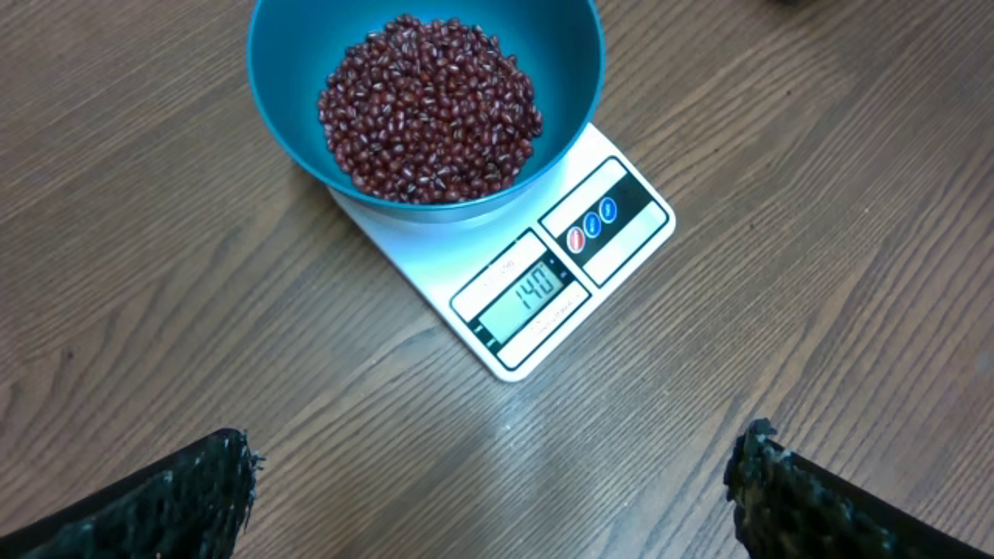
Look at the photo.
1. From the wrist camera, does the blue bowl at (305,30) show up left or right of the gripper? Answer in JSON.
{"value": "left"}
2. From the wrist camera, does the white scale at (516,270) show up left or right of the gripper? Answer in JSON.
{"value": "right"}
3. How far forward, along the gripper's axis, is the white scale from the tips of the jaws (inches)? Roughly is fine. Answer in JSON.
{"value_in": 8}
